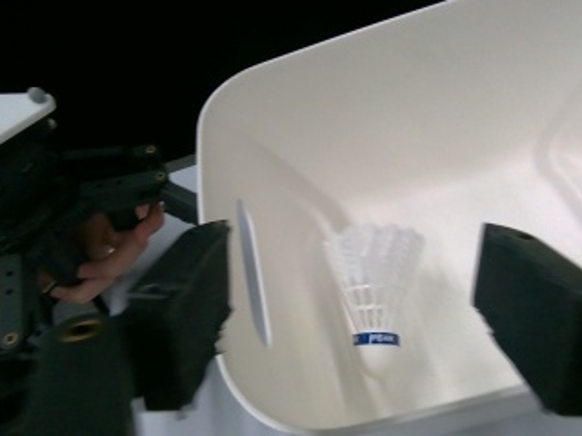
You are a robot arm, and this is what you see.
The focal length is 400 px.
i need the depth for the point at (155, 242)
34.7 centimeters
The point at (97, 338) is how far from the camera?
6.7 centimeters
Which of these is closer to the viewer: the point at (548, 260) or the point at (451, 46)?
The point at (548, 260)
